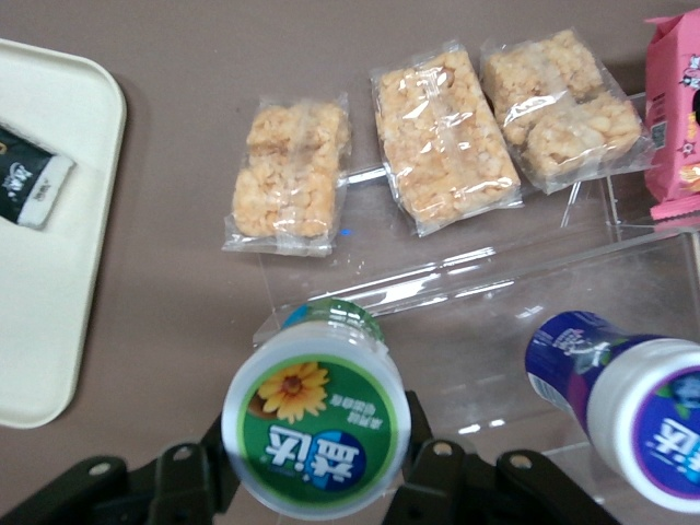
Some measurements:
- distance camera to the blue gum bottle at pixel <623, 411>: 13.7 cm
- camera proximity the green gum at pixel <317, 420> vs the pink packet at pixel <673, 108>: the green gum
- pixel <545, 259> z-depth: 29.9 cm
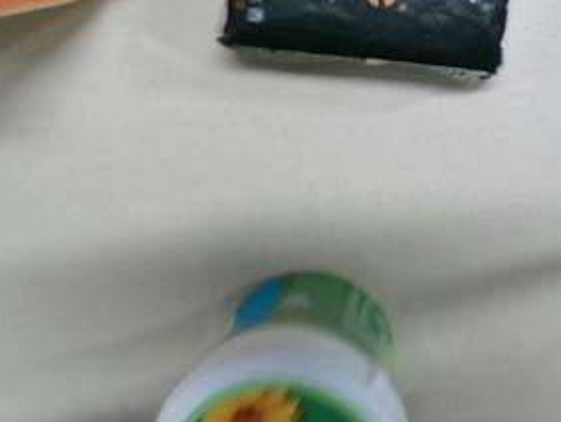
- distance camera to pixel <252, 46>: 19.9 cm
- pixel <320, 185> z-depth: 22.7 cm
